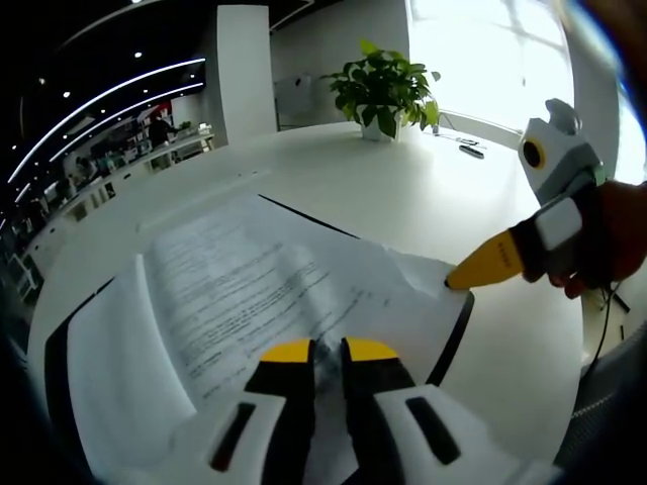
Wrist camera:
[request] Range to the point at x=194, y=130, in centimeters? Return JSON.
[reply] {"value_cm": 339.0}
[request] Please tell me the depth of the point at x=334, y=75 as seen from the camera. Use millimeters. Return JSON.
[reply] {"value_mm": 525}
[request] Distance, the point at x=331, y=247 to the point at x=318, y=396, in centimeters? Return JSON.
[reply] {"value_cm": 12.9}
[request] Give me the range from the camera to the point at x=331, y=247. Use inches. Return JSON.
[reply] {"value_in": 7.7}
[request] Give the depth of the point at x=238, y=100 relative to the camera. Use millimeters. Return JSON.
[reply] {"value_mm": 2052}
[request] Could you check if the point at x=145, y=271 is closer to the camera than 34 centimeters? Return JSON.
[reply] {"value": true}
